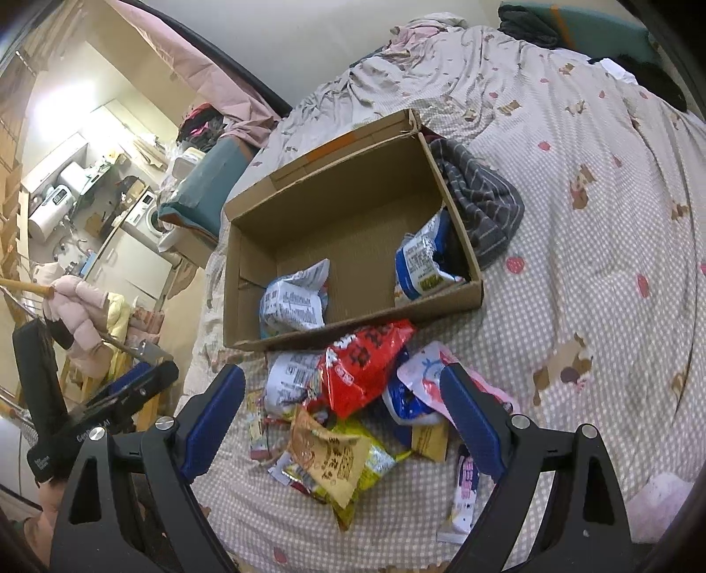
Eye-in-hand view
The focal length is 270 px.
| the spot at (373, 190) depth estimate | 33.6 cm |
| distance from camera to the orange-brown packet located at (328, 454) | 19.2 cm |
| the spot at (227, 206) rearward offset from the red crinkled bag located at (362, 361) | 15.3 cm |
